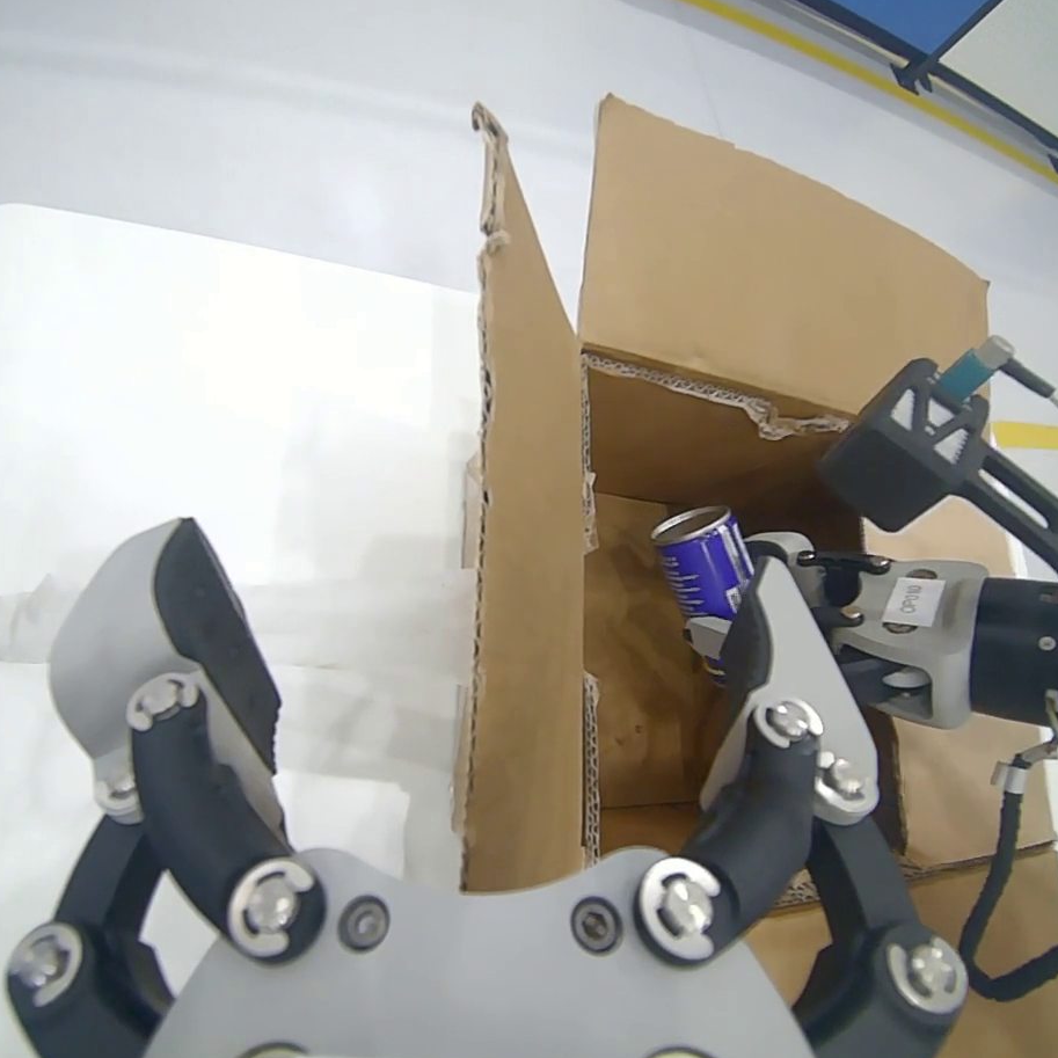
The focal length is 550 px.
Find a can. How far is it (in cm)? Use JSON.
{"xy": [707, 566], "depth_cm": 28.5}
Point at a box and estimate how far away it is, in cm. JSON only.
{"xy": [749, 303], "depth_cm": 27.8}
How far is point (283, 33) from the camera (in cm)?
117.8
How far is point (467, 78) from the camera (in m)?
1.332
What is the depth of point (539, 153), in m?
1.349
